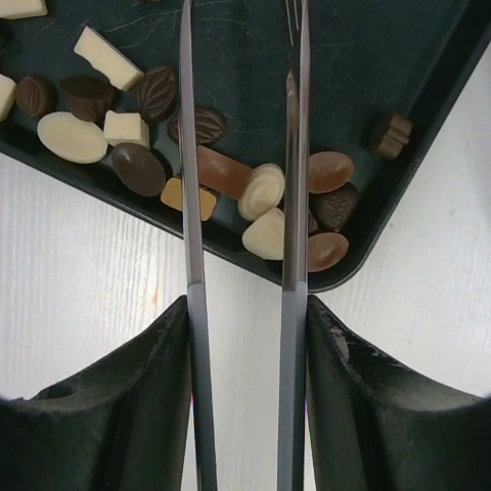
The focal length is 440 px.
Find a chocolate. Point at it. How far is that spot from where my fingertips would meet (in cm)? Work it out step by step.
Where the fingertips would meet: at (248, 302), depth ≈ 14.9 cm
Chocolate: at (262, 192), depth ≈ 27.2 cm
Ahead = object depth − fingertip depth = 27.2 − 14.9 = 12.3 cm
Right of the fingertips ≈ 0.7 cm
Down from the fingertips ≈ -5.2 cm
Distance = √(ahead² + right² + down²) = √(12.3² + 0.7² + (-5.2)²) = 13.4 cm
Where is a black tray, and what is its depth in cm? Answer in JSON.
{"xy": [387, 61], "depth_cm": 27.4}
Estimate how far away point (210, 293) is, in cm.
30.0
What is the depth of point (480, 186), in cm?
29.7
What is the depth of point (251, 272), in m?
0.274
